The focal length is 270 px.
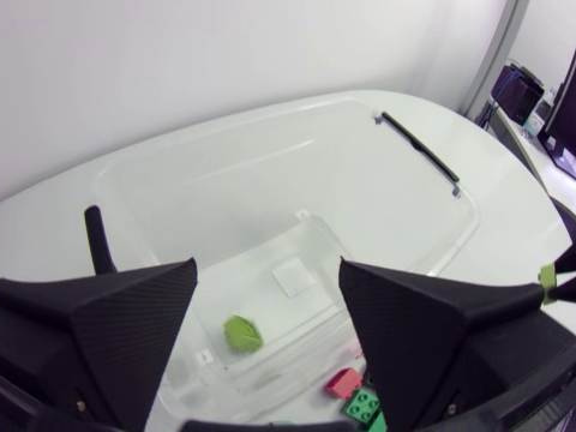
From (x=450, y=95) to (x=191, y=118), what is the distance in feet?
4.023

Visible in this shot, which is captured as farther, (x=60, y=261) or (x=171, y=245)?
(x=60, y=261)

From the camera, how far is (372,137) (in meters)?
0.276

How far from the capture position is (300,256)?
353 millimetres

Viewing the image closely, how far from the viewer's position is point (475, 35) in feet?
2.664

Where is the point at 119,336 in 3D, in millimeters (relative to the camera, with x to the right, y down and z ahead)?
(-40, 30, 52)

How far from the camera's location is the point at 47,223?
0.987 ft

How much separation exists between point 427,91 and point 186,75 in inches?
37.46

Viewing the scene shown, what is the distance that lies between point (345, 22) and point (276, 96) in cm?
24.1

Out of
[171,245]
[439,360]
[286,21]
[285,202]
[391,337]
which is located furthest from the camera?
[286,21]

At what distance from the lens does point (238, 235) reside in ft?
1.020

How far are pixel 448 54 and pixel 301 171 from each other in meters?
1.002

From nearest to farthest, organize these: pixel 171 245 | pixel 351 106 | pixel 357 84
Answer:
pixel 171 245
pixel 351 106
pixel 357 84

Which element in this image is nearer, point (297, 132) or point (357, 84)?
point (297, 132)

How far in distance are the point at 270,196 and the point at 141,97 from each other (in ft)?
0.977

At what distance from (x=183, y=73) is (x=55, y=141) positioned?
0.256 meters

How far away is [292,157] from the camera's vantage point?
275 mm

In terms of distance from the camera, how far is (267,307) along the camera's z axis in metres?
0.305

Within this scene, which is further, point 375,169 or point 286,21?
point 286,21

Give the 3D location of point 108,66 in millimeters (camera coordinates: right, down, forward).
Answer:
(-270, -224, 301)

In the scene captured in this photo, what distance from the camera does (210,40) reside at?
1.224 ft

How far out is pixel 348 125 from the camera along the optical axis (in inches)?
11.31

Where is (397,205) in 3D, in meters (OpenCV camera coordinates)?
(0.121, -0.010, 0.283)
